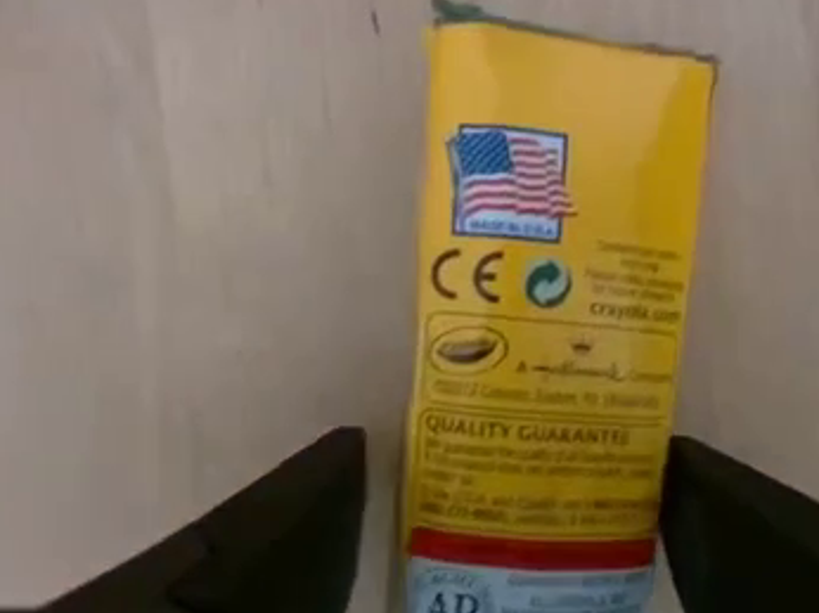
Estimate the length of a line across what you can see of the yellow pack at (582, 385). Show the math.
Actual span ≈ 3.4 cm
Edges: (415, 373), (674, 392)
Span in pixels = √((674 - 415)² + (392 - 373)²) = 260 px
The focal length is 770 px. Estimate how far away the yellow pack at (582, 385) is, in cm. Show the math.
Depth = focal length × actual span / span in pixels = 770 × 3.4 / 260 = 10.1 cm
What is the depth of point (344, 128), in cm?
11.1
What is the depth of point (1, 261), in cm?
11.7
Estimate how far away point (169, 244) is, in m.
0.114
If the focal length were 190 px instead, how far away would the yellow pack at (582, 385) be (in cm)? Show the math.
Depth = focal length × actual span / span in pixels = 190 × 3.4 / 260 = 2.5 cm
